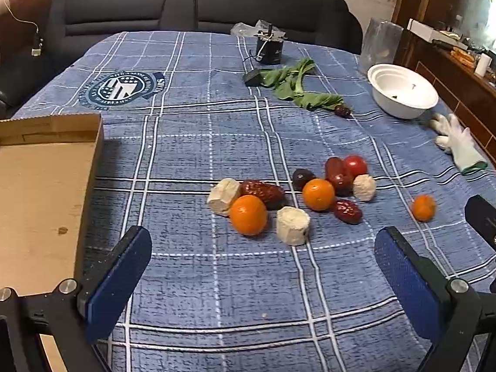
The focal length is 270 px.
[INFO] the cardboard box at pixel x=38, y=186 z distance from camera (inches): 8.4
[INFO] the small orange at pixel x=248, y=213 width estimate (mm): 35
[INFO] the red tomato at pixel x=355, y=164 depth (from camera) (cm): 30.2
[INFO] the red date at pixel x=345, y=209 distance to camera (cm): 25.3
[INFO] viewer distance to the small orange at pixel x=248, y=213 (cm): 21.9
